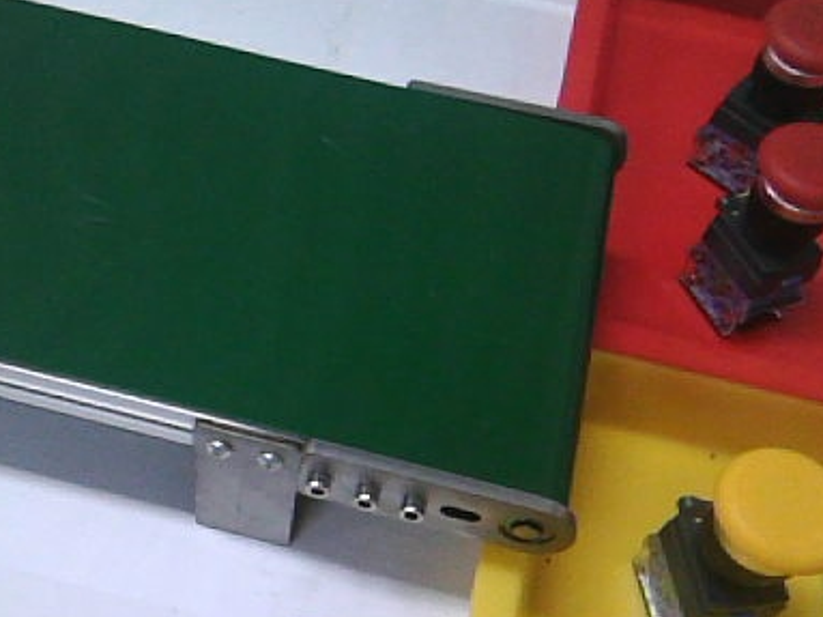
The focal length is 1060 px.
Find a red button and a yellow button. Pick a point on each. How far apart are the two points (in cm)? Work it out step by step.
Red button: pixel (815, 33), depth ~ 38.4 cm
Yellow button: pixel (783, 510), depth ~ 28.8 cm
Difference across the image ~ 17.4 cm
Depth difference = 38.4 - 28.8 = 9.6 cm
Total distance = sqrt(difference across the image**2 + depth difference**2) = sqrt(17.4**2 + 9.6**2) = 19.9 cm
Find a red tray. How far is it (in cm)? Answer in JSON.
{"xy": [673, 5], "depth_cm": 50.2}
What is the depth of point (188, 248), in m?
0.333
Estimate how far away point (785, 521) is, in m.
0.286
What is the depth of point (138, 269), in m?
0.328
